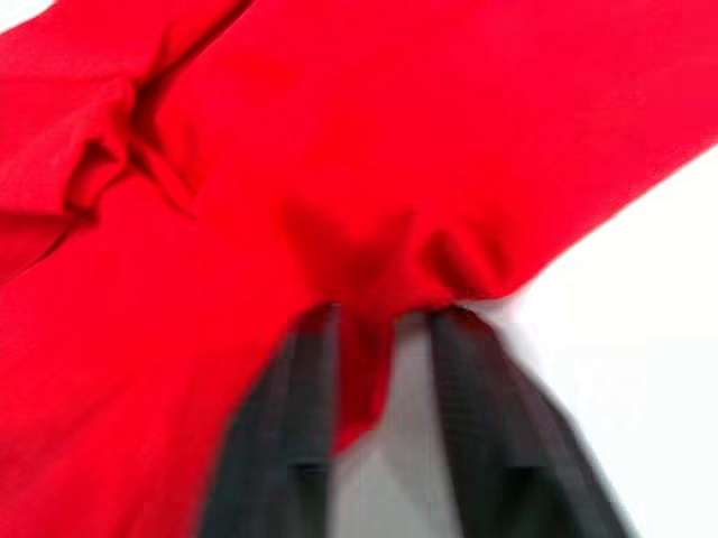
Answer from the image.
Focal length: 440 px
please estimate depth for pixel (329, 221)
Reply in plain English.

Maybe 10.2 centimeters.

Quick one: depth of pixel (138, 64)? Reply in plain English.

Estimated at 13.3 centimeters.

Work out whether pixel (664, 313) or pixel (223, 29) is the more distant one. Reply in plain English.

Pixel (223, 29) is the farther one.

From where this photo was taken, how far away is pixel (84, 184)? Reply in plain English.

12.5 centimeters from the camera.

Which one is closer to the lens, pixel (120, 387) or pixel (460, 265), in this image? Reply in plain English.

The closer one is pixel (460, 265).

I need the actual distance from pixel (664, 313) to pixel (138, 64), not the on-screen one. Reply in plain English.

Approximately 15.4 centimeters.

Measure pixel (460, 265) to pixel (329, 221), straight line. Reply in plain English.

Close to 3.2 centimeters.

